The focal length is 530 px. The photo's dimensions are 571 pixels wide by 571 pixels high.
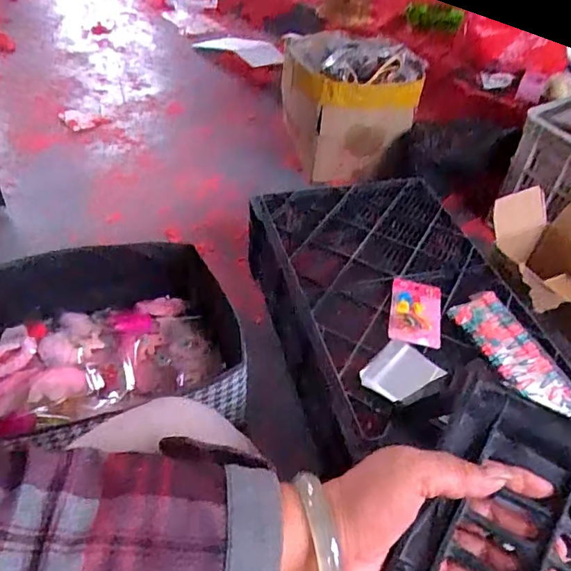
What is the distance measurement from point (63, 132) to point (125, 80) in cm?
26.9

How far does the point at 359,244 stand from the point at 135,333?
1.457ft

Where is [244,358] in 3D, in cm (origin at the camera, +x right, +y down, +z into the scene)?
(-5.9, 10.5, 75.9)

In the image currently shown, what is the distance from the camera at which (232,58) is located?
1.93 metres

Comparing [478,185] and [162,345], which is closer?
[162,345]

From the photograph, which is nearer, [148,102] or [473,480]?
[473,480]

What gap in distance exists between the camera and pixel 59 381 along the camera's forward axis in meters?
0.85

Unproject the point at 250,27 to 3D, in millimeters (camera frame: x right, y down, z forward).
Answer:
(-141, -1038, 2121)

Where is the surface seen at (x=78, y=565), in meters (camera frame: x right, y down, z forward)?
(-0.095, 0.129, 0.242)

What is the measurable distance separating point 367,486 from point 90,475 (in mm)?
148

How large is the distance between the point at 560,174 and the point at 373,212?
1.446ft

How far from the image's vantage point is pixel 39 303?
3.059ft

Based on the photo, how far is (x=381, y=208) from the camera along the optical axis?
1059mm

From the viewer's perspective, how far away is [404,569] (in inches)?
11.82

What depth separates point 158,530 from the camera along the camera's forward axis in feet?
0.85

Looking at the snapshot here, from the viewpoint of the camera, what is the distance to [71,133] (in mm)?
1662

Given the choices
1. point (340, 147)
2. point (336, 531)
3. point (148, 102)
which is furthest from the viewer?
point (148, 102)

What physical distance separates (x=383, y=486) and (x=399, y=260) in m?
0.69

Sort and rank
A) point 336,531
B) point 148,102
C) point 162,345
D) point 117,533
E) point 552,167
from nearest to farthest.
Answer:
point 117,533 → point 336,531 → point 162,345 → point 552,167 → point 148,102

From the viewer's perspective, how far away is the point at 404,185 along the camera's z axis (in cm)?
110.6

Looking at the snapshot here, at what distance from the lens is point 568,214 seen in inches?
43.25

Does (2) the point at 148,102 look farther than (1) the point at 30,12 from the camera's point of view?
No

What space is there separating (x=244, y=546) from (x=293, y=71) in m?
1.31
